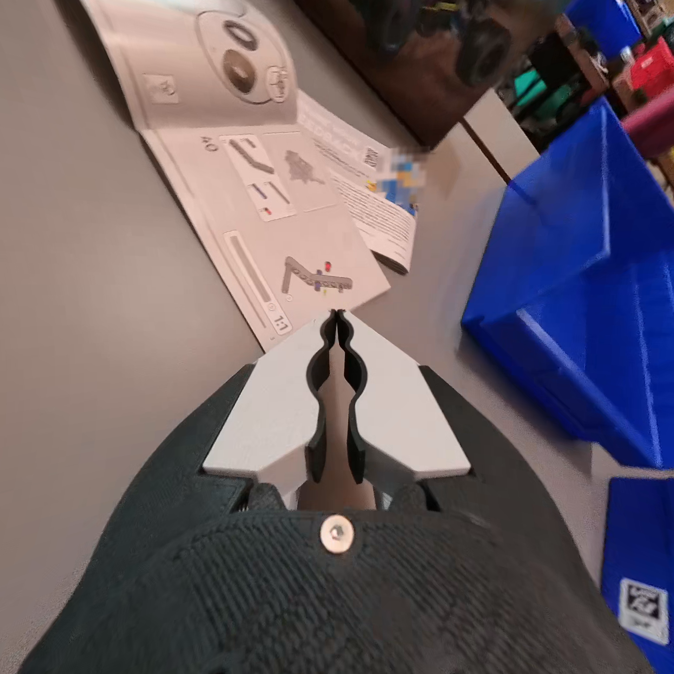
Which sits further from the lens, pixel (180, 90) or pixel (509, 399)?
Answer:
Pixel (509, 399)
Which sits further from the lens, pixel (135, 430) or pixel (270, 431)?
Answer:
Pixel (135, 430)
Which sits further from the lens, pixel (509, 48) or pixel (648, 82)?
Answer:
Pixel (648, 82)
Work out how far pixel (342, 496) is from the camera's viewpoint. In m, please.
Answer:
0.149 m
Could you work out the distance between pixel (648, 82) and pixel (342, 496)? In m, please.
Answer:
1.730 m
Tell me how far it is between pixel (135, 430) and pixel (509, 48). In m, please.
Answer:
0.342 m
